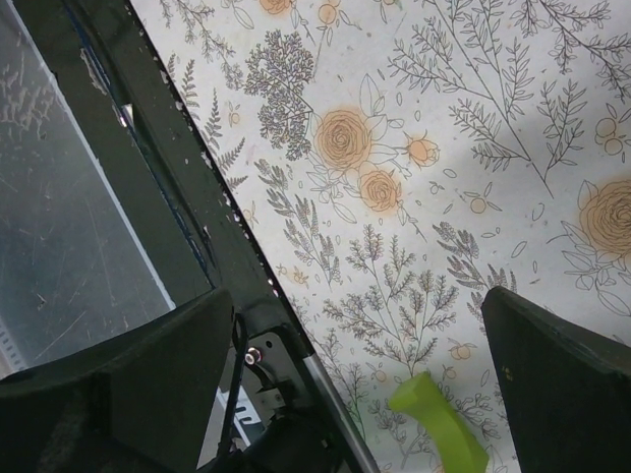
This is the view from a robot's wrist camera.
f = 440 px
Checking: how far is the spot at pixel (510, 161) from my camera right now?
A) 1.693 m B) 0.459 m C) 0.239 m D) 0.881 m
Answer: C
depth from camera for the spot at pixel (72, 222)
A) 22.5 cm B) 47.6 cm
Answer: B
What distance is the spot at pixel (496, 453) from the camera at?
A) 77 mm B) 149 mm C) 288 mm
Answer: C
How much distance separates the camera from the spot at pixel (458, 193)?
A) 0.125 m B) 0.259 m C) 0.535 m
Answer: B
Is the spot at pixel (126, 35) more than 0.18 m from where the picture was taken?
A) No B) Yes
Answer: B
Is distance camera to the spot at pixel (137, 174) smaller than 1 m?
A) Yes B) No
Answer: A
